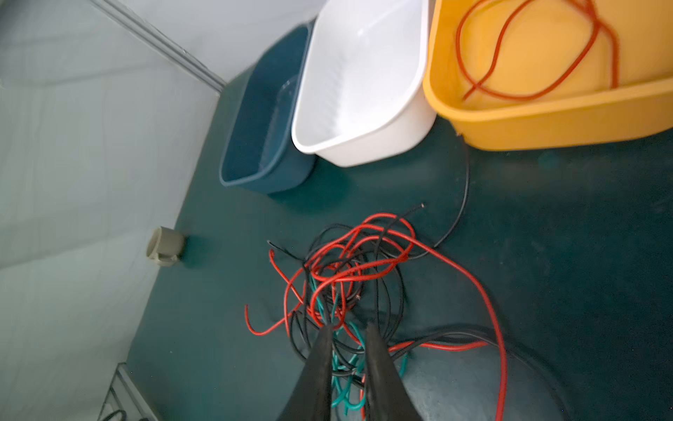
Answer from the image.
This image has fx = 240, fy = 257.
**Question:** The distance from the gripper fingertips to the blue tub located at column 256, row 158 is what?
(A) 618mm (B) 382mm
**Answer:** B

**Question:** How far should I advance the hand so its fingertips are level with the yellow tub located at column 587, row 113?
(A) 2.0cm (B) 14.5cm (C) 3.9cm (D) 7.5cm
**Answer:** D

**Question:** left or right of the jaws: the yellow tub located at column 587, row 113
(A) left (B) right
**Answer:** B

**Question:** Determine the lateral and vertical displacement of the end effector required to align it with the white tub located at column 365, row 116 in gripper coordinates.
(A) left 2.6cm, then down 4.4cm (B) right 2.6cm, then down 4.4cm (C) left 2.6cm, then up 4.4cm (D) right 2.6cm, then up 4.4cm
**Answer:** D

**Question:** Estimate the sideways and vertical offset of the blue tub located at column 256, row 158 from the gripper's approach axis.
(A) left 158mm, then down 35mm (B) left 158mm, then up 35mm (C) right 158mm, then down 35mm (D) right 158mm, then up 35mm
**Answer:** A

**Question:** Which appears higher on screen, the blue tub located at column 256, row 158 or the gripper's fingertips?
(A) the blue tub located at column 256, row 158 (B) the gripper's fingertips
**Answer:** A

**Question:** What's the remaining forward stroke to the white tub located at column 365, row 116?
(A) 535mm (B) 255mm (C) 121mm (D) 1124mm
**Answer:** B

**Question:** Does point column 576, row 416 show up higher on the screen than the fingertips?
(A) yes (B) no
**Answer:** B

